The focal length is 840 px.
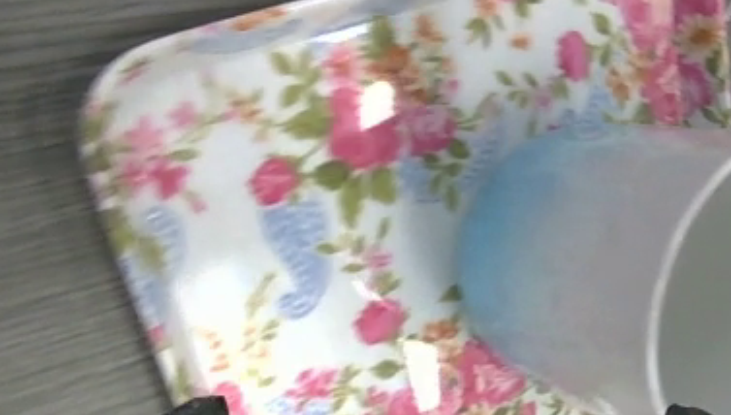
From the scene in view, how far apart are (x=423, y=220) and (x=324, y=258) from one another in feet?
0.11

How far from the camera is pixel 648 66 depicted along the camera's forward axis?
0.960ft

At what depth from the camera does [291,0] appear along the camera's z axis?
23.4 cm

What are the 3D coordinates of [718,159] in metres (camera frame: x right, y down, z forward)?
(0.084, -0.012, 0.194)

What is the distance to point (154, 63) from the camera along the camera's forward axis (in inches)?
8.13

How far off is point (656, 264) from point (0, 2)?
15.9 centimetres

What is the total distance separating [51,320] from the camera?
8.49 inches

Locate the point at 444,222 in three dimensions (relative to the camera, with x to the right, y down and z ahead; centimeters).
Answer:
(2.5, 0.5, 26.2)

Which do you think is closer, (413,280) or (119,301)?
(119,301)

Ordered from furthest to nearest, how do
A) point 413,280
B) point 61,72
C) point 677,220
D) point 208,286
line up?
point 413,280
point 208,286
point 61,72
point 677,220

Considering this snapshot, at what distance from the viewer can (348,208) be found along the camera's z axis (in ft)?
0.81

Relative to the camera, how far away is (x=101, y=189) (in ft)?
0.66

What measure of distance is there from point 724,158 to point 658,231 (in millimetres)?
24

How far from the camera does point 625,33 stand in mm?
286

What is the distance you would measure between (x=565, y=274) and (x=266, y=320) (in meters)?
0.09

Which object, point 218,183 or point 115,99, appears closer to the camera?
point 115,99

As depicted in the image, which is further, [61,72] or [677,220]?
[61,72]

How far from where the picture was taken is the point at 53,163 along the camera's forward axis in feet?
0.69

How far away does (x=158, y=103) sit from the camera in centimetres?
21.8

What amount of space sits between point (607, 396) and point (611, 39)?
5.11 inches

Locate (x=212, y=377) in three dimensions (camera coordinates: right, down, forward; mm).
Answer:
(-42, 47, 234)

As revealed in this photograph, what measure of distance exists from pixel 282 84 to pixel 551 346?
4.01 inches

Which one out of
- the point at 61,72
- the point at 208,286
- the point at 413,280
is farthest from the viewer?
the point at 413,280
